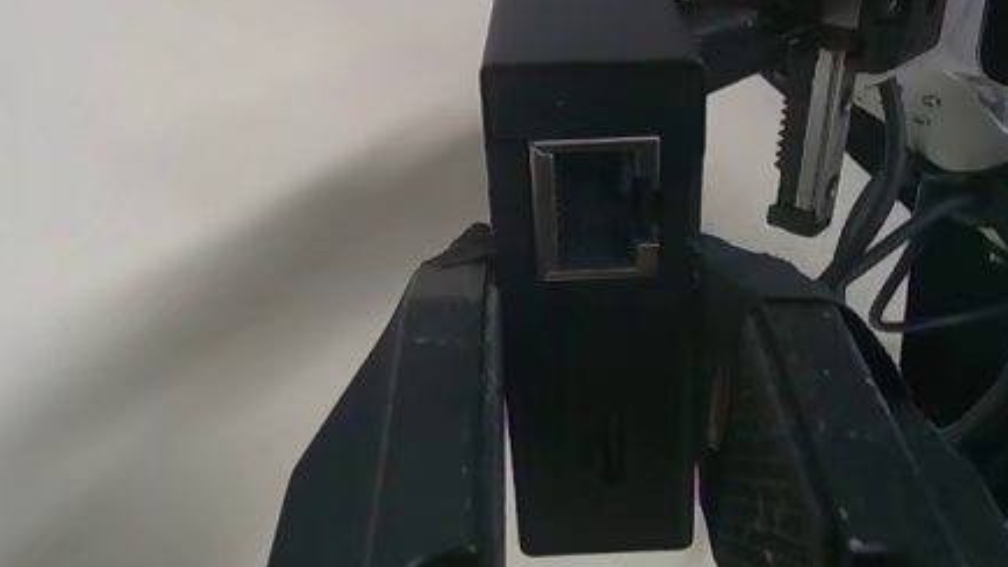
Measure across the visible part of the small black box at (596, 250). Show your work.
True size: about 1.9 cm
Endpoints: (495, 250), (695, 250)
Apparent size = 695 - 495 = 200 px
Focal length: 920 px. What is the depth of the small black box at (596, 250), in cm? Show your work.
Depth = focal length * true size / apparent size = 920 * 1.9 / 200 = 8.7 cm
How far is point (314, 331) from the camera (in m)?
0.230
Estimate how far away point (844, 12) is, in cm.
17.0
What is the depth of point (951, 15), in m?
0.181
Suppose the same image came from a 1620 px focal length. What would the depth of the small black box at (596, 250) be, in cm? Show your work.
Depth = focal length * true size / apparent size = 1620 * 1.9 / 200 = 15.4 cm
